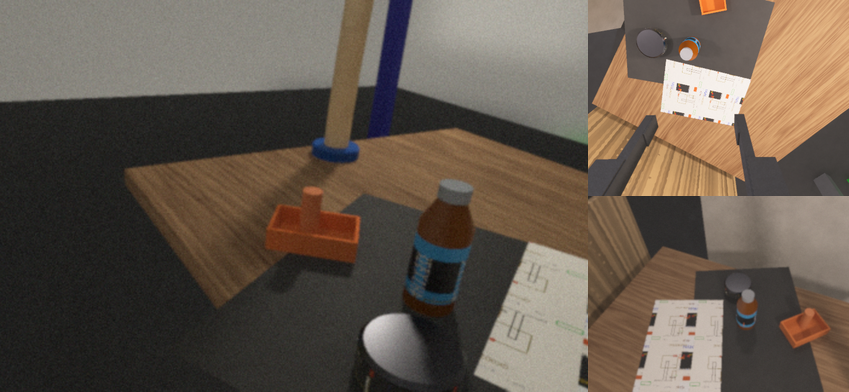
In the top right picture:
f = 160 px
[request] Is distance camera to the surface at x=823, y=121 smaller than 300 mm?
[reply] no
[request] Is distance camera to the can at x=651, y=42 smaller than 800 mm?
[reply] yes
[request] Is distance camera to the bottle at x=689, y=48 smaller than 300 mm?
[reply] no
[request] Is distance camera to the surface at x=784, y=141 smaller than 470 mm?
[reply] no
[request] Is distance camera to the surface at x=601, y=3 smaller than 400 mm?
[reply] no
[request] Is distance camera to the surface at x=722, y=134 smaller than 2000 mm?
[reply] yes
